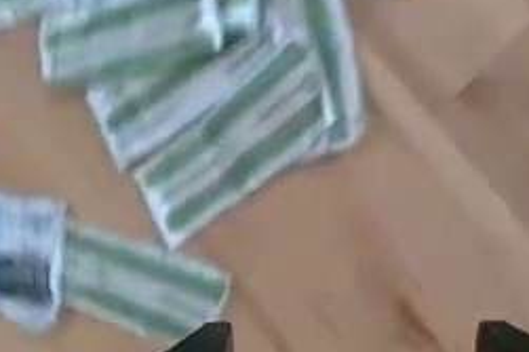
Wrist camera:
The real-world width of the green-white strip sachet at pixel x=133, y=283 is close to 3.4 cm.
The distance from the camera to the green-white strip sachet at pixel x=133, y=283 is 26.5 cm.
